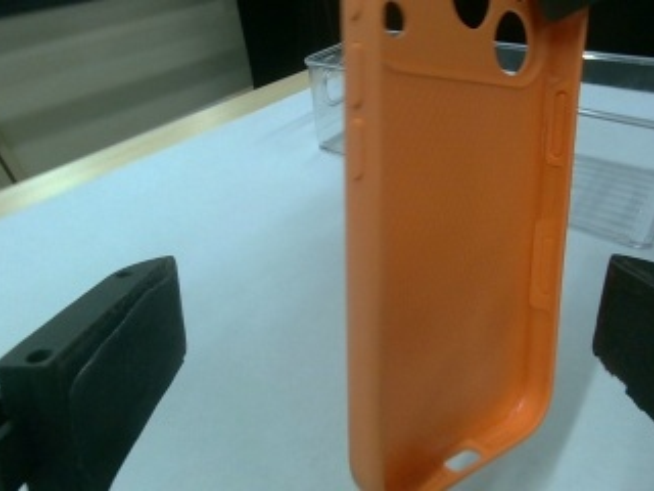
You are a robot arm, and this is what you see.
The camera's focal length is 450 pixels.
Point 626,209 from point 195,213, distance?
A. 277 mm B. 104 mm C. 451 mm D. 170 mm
A.
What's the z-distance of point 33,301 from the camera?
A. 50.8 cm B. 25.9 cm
B.
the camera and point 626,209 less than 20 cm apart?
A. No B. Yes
A.
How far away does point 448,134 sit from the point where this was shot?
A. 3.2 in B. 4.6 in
B.
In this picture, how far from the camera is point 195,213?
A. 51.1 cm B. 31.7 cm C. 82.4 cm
B.
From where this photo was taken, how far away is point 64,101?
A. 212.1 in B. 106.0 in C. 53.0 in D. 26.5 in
C.
